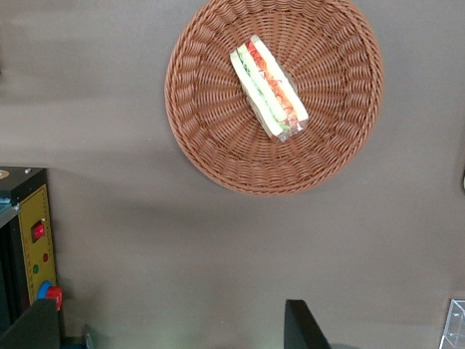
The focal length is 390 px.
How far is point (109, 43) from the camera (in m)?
0.562
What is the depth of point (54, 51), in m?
0.568
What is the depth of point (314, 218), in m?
0.633
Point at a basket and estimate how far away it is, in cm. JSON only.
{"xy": [210, 152], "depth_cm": 57.5}
